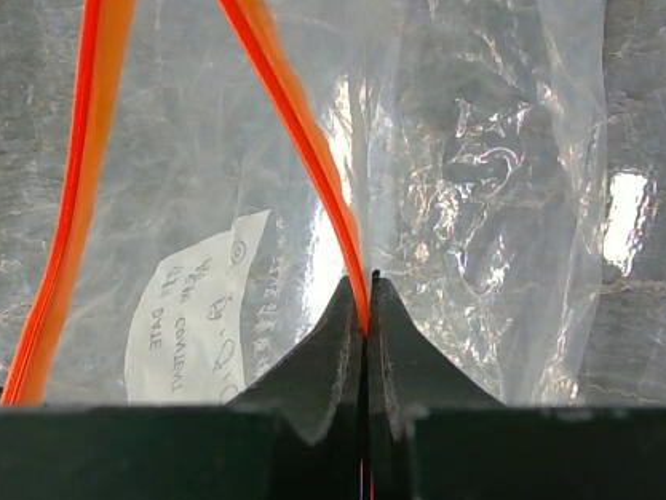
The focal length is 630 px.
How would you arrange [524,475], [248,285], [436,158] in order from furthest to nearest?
[248,285], [436,158], [524,475]

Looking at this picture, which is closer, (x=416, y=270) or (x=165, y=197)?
(x=416, y=270)

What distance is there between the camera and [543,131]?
9.89 inches

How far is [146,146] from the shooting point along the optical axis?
32.3 cm

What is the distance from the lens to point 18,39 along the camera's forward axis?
339 millimetres

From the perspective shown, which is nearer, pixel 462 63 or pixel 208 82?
pixel 462 63

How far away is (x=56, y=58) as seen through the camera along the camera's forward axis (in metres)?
0.332

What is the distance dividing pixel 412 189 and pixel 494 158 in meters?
0.039

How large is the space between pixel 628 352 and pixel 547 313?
0.120ft

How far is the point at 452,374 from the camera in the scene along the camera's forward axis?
0.090 metres

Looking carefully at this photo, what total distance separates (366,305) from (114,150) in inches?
9.71

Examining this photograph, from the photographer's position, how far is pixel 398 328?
11.0 centimetres

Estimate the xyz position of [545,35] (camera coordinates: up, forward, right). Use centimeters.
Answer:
(8.7, 24.3, 8.6)

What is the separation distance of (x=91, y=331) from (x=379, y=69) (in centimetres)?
22.0

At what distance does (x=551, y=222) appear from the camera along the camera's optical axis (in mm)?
258

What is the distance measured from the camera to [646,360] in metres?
0.256

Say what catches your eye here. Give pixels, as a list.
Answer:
- clear floppy zip-top bag (491, 139)
- thin orange-red zipper strip (254, 59)

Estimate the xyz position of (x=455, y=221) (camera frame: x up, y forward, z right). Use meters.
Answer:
(0.013, 0.272, 0.054)
